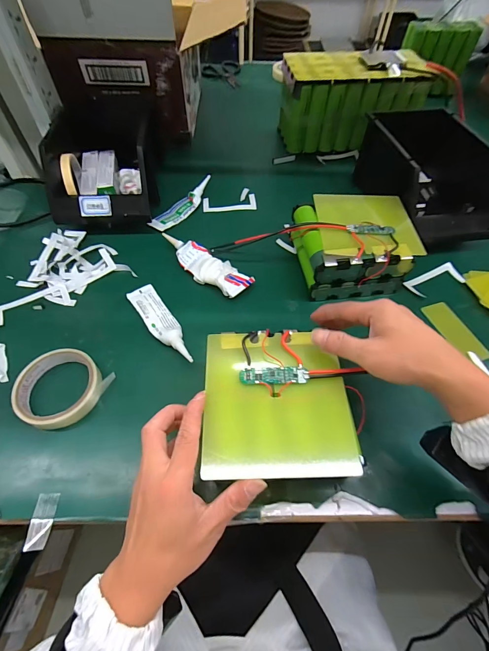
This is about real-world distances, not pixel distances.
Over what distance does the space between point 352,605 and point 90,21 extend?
0.945 m

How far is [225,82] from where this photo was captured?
0.872 metres

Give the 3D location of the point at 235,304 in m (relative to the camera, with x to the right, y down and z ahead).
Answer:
(-0.013, -0.031, 0.457)

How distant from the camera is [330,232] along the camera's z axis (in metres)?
0.435

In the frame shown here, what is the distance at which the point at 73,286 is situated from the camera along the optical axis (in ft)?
1.536

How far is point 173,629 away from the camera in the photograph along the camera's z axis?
1.191ft

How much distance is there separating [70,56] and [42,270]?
1.355 ft

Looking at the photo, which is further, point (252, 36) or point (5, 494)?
point (252, 36)

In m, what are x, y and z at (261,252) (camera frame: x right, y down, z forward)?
(0.028, -0.119, 0.508)

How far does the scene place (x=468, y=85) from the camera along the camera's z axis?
0.866 meters

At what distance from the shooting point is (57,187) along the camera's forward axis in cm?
49.1

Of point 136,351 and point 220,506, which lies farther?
point 136,351

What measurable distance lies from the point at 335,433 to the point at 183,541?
0.151m

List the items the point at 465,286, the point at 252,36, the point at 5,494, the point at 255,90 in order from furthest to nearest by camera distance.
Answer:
the point at 252,36 → the point at 255,90 → the point at 465,286 → the point at 5,494

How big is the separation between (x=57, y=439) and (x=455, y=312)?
541mm

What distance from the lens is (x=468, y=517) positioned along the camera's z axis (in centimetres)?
30.5

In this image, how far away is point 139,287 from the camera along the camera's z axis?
46.6cm

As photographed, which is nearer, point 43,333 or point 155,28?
point 43,333

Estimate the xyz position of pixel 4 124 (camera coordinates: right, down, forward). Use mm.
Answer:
(-417, -350, 546)

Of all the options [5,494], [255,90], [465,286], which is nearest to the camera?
[5,494]

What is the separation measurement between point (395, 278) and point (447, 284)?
0.100m

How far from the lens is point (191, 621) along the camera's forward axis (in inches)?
14.54

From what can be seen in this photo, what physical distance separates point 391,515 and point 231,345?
23.0cm
